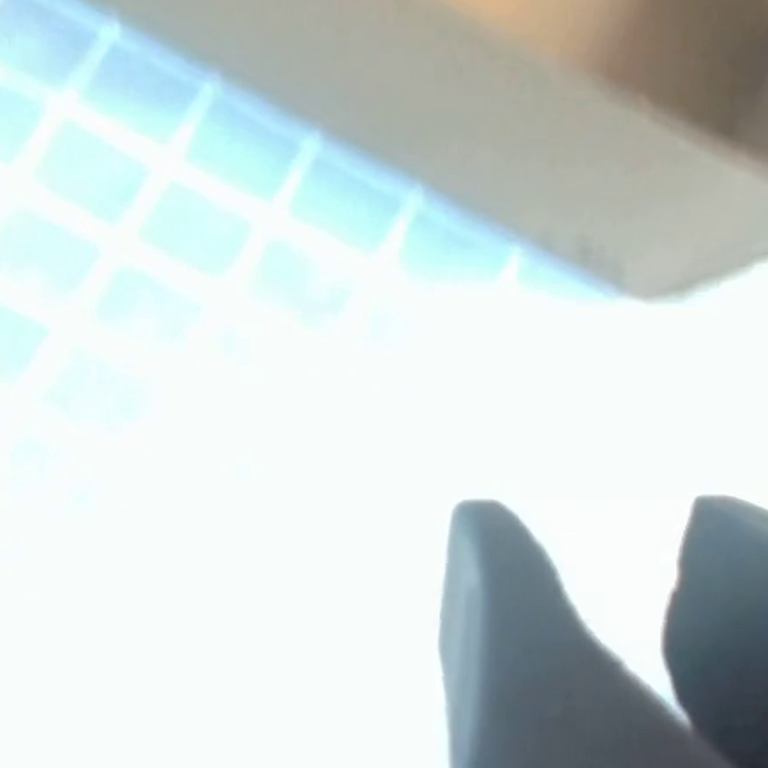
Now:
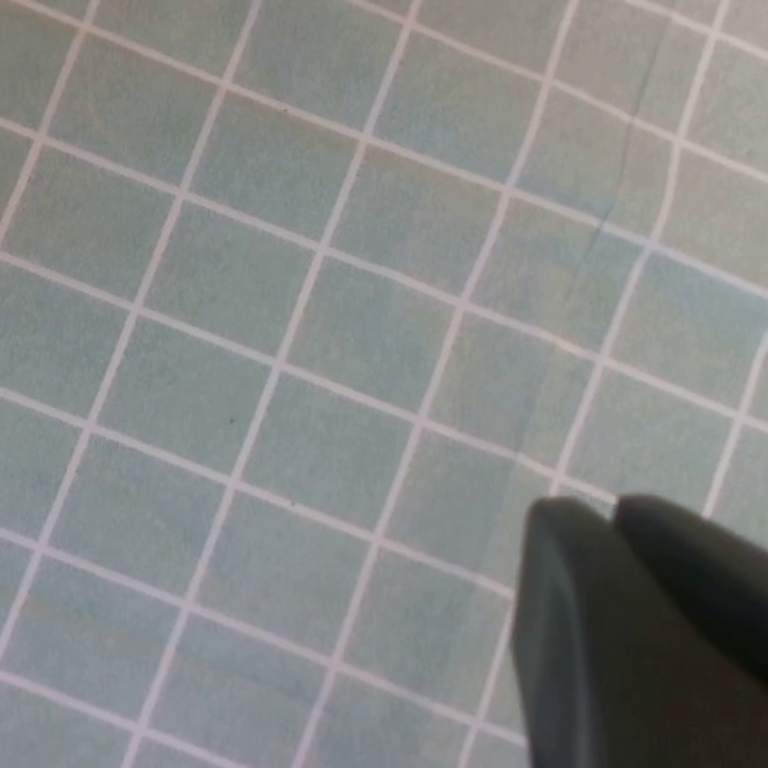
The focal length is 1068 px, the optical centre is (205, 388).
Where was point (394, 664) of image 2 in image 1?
out of view
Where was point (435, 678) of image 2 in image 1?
out of view
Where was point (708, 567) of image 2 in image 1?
on the gripper
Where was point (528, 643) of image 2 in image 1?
on the gripper
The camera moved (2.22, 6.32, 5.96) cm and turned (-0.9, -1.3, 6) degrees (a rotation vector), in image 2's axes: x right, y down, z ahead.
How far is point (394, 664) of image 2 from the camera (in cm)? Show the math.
Same point in image 1: out of view, so can't triangulate
Depth: about 34.3 cm
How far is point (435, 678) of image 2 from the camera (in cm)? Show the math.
Same point in image 1: out of view, so can't triangulate
Depth: about 34.3 cm
